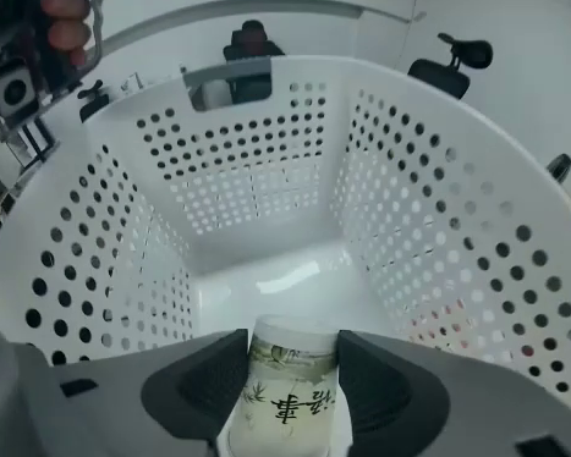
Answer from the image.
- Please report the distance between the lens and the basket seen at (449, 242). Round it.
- 12 centimetres
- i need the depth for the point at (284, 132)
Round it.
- 20 centimetres
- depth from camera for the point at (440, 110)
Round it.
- 9 centimetres
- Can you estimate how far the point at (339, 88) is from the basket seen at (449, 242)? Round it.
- 18 centimetres
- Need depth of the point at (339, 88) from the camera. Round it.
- 17 centimetres
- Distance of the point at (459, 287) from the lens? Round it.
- 11 centimetres
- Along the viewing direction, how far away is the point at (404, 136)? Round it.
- 13 centimetres
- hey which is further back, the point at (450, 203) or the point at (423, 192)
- the point at (423, 192)
